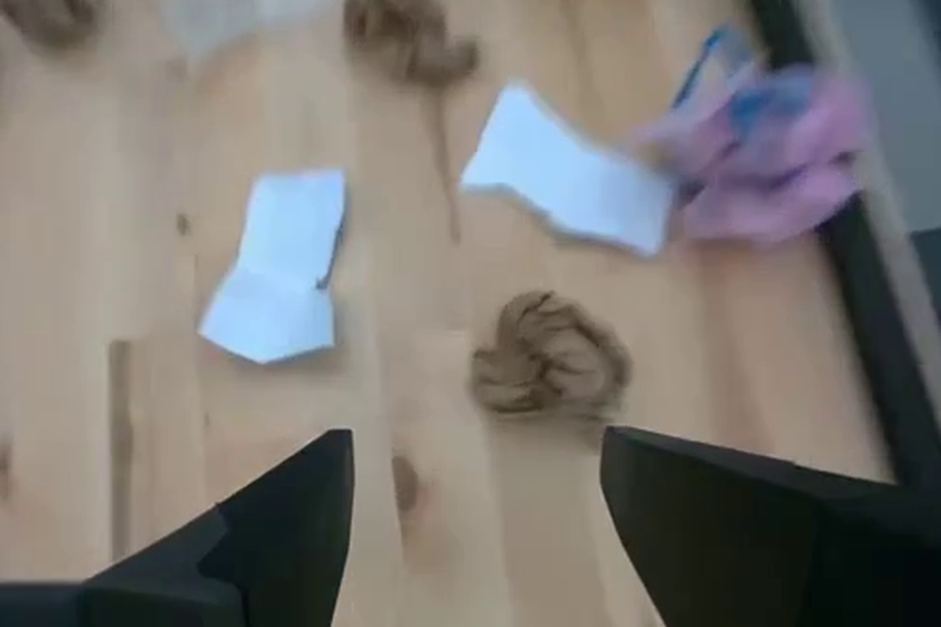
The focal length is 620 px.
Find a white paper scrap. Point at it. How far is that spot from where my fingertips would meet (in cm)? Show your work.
Where the fingertips would meet: at (477, 450), depth ≈ 10.9 cm
White paper scrap: at (603, 198), depth ≈ 32.1 cm
Forward = object depth - fingertip depth = 32.1 - 10.9 = 21.2 cm
Right of the fingertips ≈ 8.6 cm
Down from the fingertips ≈ -9.5 cm
Total distance = sqrt(forward^2 + right^2 + down^2) = sqrt(21.2^2 + 8.6^2 + (-9.5)^2) = 24.8 cm
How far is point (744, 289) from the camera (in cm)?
31.0
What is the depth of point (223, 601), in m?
0.060
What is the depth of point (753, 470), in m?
0.075
